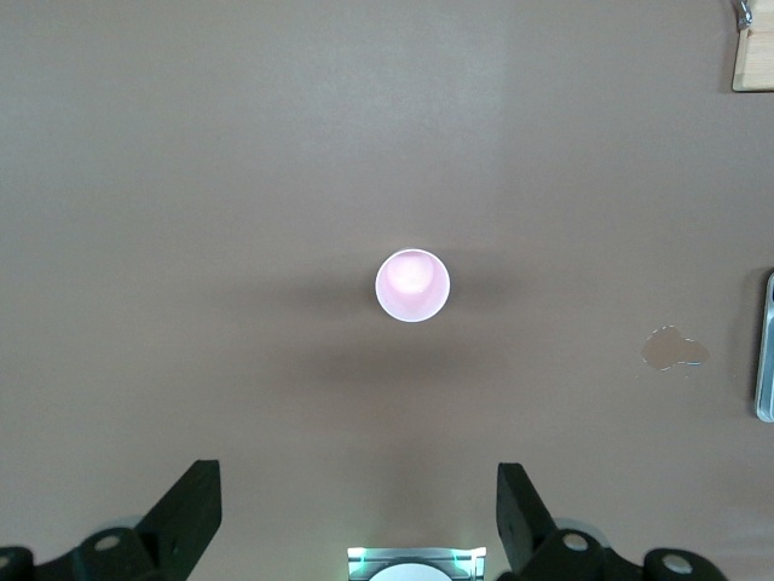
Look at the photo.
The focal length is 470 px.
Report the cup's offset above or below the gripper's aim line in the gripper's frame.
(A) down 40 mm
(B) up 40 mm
(B)
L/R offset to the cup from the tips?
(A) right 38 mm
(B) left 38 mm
(A)
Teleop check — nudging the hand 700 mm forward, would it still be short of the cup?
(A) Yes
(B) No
(B)
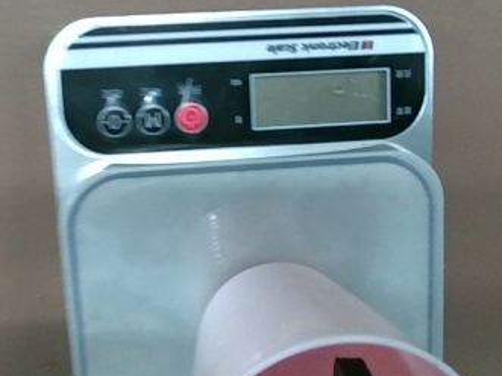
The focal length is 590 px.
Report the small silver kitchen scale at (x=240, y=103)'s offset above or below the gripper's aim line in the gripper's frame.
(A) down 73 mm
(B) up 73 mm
(B)
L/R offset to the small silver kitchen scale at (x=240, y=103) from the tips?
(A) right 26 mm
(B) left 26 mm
(A)
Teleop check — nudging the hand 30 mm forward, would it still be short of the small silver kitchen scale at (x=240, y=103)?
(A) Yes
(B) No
(A)
